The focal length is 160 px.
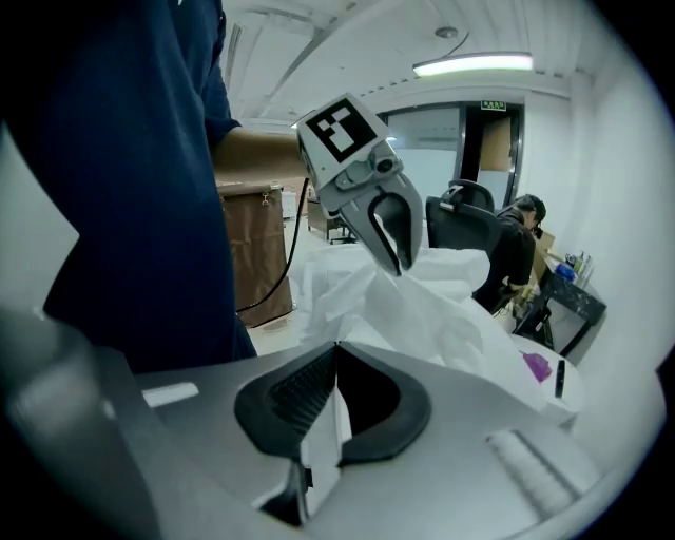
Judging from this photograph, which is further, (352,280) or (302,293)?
(302,293)

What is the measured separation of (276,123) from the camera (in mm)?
3030

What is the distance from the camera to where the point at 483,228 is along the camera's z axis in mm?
523

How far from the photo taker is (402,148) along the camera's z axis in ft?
8.279

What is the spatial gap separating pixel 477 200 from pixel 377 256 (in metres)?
0.763

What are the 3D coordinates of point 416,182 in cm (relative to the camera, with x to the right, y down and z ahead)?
(139.6, -149.9, 254.9)

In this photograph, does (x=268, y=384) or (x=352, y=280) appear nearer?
(x=268, y=384)

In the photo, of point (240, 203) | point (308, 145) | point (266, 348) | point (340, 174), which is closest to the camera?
point (308, 145)

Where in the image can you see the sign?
(493,104)

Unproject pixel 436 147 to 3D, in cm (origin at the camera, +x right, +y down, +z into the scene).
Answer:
(161.5, -197.5, 205.2)

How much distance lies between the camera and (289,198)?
3.988 m

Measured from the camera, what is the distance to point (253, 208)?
2.412 feet

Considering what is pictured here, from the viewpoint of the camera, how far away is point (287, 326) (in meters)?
1.220

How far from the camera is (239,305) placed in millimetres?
879

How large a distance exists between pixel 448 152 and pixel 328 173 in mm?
3037

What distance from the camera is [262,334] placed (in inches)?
42.89

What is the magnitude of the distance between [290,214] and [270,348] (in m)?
3.837

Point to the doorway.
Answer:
(477, 142)

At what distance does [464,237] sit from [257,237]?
1.068 m
